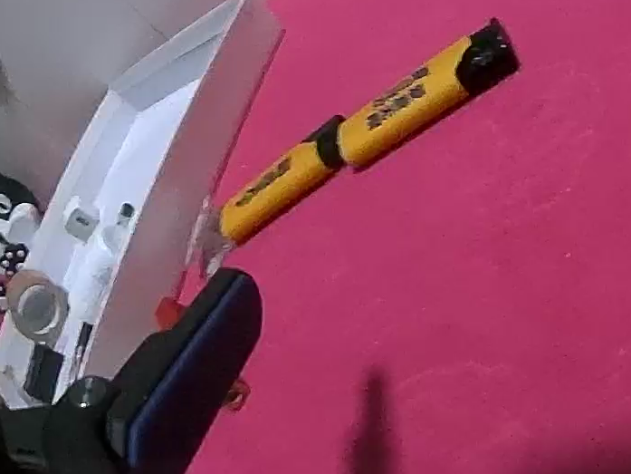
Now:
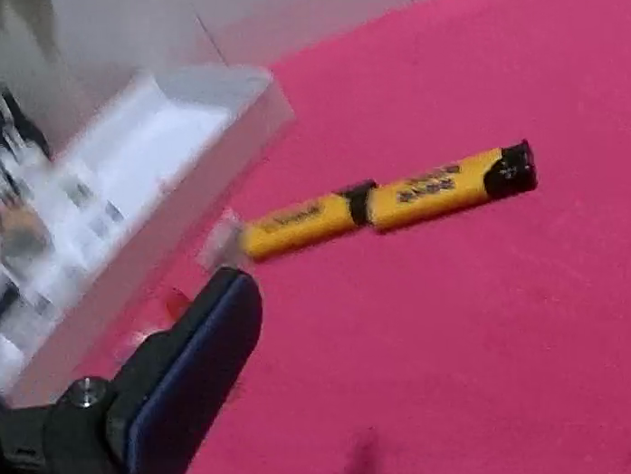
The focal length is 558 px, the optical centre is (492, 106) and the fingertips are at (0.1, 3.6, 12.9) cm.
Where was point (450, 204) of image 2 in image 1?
[426, 114]
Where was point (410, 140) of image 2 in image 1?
[374, 60]
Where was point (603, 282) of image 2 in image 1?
[620, 153]
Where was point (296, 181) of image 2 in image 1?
[267, 144]
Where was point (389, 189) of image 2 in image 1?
[357, 118]
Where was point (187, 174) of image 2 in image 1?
[171, 168]
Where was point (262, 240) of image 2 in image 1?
[239, 217]
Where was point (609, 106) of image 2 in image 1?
out of view
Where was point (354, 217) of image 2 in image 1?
[326, 161]
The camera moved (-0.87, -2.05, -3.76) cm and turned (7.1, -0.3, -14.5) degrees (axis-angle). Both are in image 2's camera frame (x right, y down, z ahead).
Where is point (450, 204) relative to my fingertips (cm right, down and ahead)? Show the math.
Match in image 1: (426, 114)
Lens distortion: small
With the camera's turn undone = (426, 114) rotated by (-7.1, 0.3, 14.5) degrees = (420, 166)
Parallax in y = 166 - 204 = -38 px
Pixels from centre = 166 - 106 = 60 px
Depth = (focal length * move down - pixels from centre * move ahead) / parallax = (558 * (-2.05) - 60 * (-3.76)) / (-38) = (-1143.9 - (-225.6)) / (-38) = -918.3 / (-38) = 24.2 cm
Right of the camera = (x - centre x) * depth / focal length = (450 - 492) * 24.2 / 558 = -1.8 cm
Down from the camera = (y - centre y) * depth / focal length = (204 - 106) * 24.2 / 558 = 4.3 cm
From the fingertips = (right, down, depth) - fingertips = (-1.8, 4.3, 24.2) - (0.1, 3.6, 12.9) = (-1.9, 0.7, 11.3) cm
Between the fingers? no
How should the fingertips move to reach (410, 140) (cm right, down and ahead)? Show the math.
Match in image 1: (374, 60)
Lens distortion: small
With the camera's turn undone = (374, 60) rotated by (-7.1, 0.3, 14.5) degrees = (384, 101)
Parallax in y = 101 - 140 = -39 px
Pixels from centre = 101 - 106 = -5 px
Depth = (focal length * move down - pixels from centre * move ahead) / parallax = (558 * (-2.05) - (-5) * (-3.76)) / (-39) = (-1143.9 - 18.8) / (-39) = -1162.7 / (-39) = 29.8 cm
Right of the camera = (x - centre x) * depth / focal length = (410 - 492) * 29.8 / 558 = -4.4 cm
Down from the camera = (y - centre y) * depth / focal length = (140 - 106) * 29.8 / 558 = 1.8 cm
From the fingertips = (right, down, depth) - fingertips = (-4.4, 1.8, 29.8) - (0.1, 3.6, 12.9) = (-4.5, -1.8, 16.9) cm
Between the fingers? no
